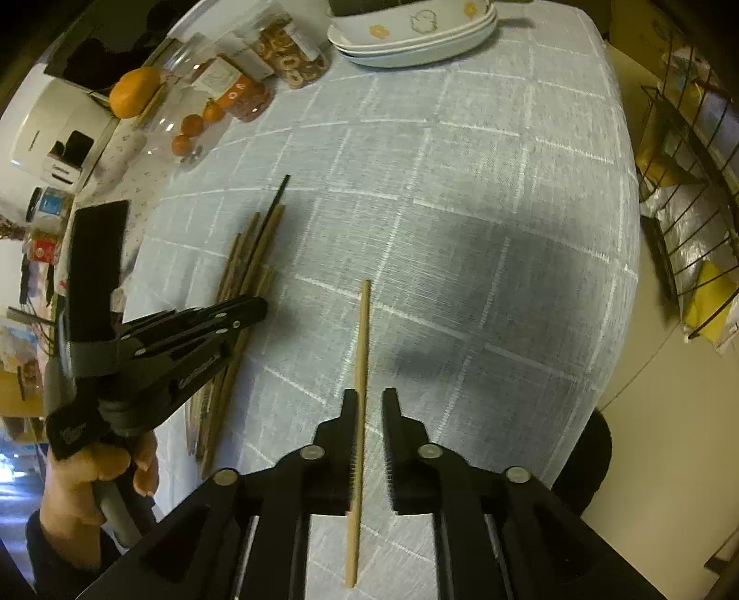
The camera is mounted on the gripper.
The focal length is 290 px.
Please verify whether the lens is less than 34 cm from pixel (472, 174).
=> yep
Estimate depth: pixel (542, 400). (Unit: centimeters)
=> Approximately 13.1 cm.
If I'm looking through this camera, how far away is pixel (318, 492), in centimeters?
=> Somewhere near 6.6 cm.
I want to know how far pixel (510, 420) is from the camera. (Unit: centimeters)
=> 13.7 cm, roughly.
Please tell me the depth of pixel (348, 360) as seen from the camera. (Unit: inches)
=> 7.1 in or so.
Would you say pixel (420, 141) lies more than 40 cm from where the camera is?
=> nope
